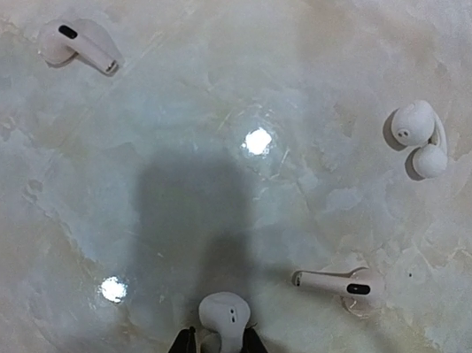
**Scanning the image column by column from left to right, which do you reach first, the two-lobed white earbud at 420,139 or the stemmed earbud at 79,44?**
the stemmed earbud

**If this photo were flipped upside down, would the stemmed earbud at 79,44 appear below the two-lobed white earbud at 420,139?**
yes

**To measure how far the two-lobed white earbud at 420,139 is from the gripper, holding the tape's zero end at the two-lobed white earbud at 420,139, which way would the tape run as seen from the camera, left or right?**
left

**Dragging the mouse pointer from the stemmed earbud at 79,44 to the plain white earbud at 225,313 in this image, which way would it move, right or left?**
right

